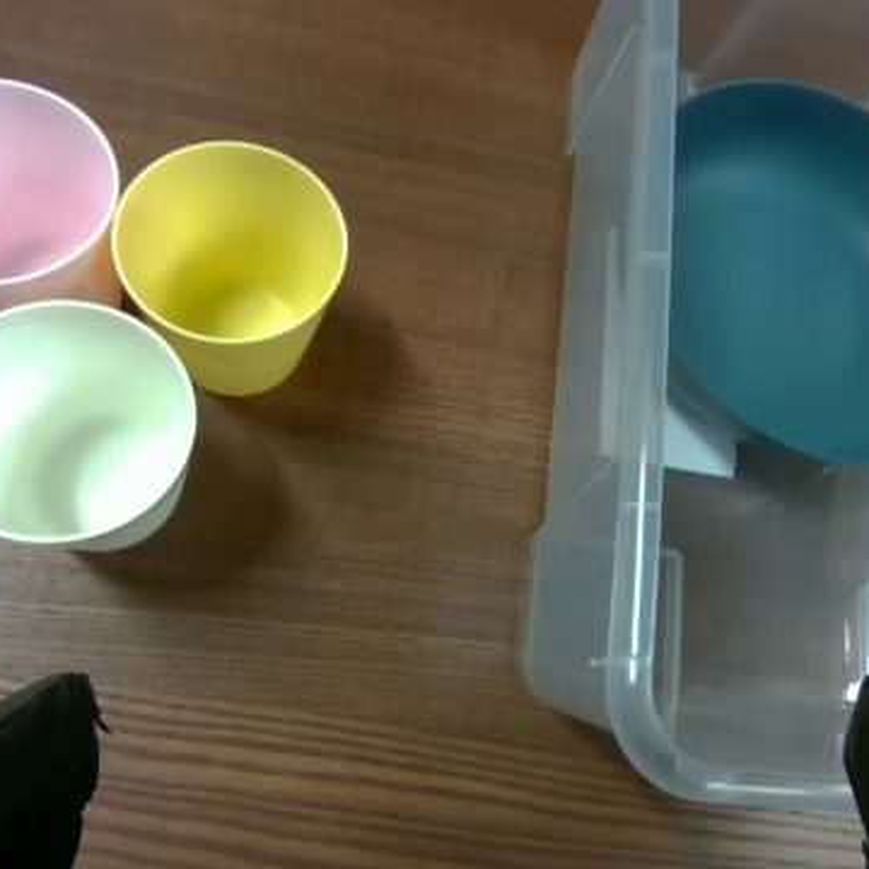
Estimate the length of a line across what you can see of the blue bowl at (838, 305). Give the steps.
Physical size ≈ 18.3 cm
Opposite edges: (836, 97), (836, 462)
Size in pixels = 462 − 97 = 365 px
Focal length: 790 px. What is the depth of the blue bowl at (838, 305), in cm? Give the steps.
Distance from the camera = focal length × physical size / size in pixels = 790 × 18.3 / 365 = 39.6 cm
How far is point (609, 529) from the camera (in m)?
0.233
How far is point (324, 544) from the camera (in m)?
0.324
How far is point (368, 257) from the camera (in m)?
0.367
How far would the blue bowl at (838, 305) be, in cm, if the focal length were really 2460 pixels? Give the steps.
Distance from the camera = focal length × physical size / size in pixels = 2460 × 18.3 / 365 = 123.3 cm
